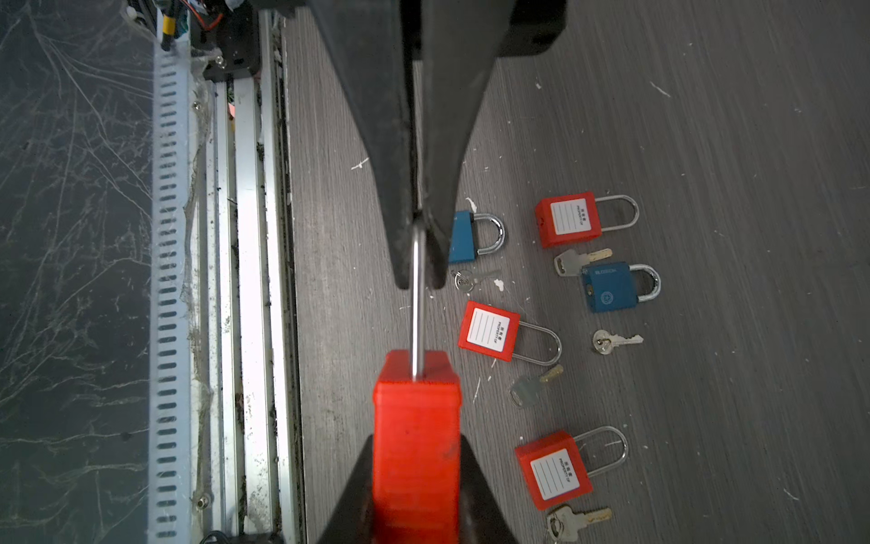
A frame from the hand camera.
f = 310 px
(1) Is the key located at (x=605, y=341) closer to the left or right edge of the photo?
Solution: Right
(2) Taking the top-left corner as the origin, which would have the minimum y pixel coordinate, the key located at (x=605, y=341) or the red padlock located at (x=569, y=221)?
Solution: The red padlock
